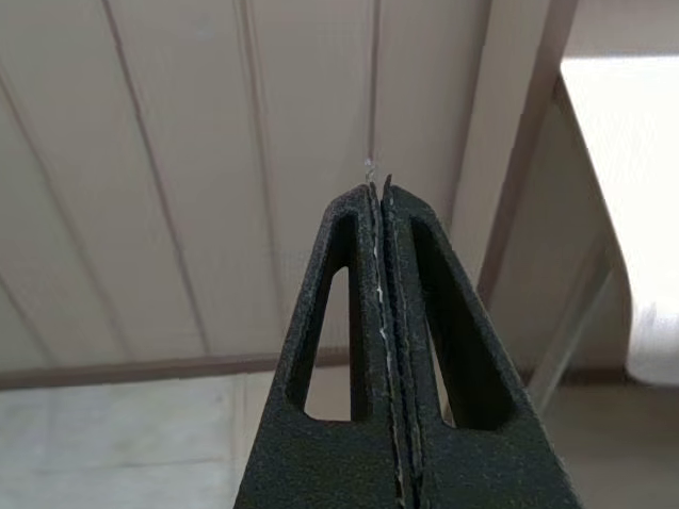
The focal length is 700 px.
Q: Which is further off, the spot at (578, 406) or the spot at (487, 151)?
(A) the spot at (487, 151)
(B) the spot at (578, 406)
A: B
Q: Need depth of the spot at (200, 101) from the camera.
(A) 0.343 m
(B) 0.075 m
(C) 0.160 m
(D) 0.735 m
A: D
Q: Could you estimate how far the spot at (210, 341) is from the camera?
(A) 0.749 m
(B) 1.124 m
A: B
